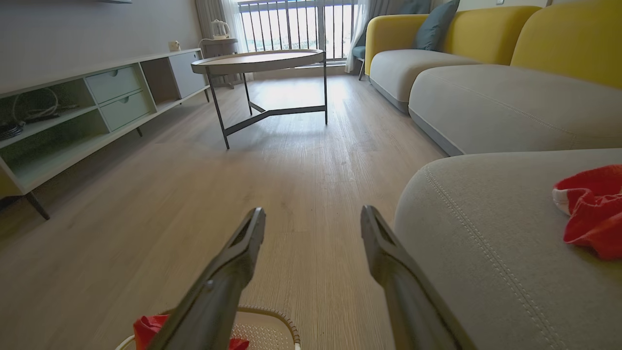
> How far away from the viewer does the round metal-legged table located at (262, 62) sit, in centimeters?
116.4cm
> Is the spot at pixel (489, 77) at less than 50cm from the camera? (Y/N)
N
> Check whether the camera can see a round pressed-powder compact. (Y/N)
N
